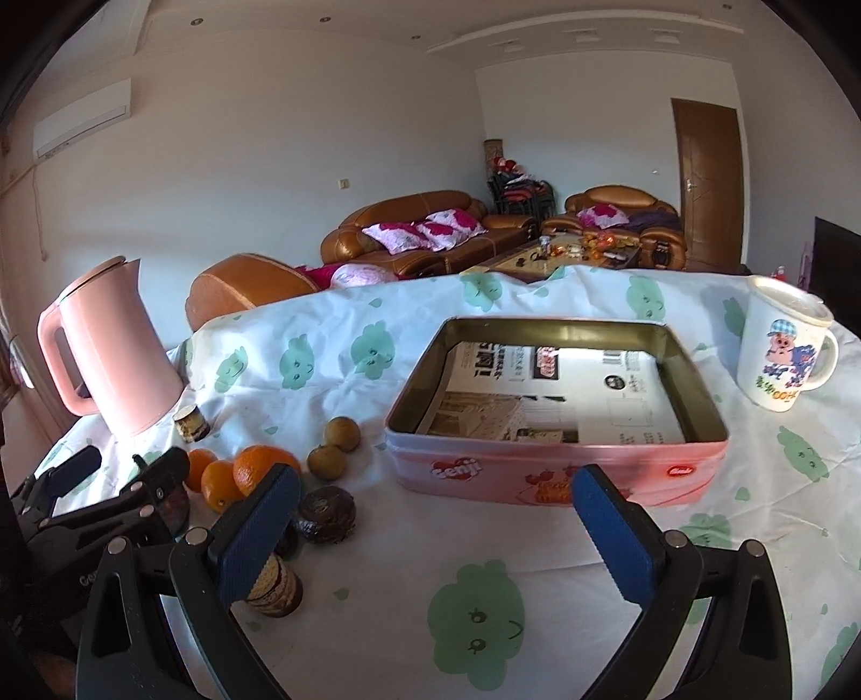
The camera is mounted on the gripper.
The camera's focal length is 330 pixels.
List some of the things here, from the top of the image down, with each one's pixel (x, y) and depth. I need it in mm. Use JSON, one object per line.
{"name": "pink floral pillow", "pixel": [602, 216], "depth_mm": 2826}
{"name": "pink floral pillow", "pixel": [457, 218], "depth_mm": 2869}
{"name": "pink floral pillow", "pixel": [446, 237], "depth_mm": 2557}
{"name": "pink floral pillow", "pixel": [397, 238], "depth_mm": 2304}
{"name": "brown leather sofa", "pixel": [347, 243], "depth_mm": 2370}
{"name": "brown leather sofa", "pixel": [662, 247], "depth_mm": 2413}
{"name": "pink floral pillow", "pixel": [348, 275], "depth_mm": 1362}
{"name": "brown leather sofa", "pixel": [238, 282], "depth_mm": 1092}
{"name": "newspaper", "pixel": [494, 392], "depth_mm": 265}
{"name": "small brown round fruit", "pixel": [343, 433], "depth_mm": 227}
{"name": "small brown round fruit", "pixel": [326, 462], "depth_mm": 204}
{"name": "orange fruit", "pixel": [252, 464], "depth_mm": 178}
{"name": "pink metal tin box", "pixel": [507, 469], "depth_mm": 162}
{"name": "orange fruit", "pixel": [219, 490], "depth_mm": 177}

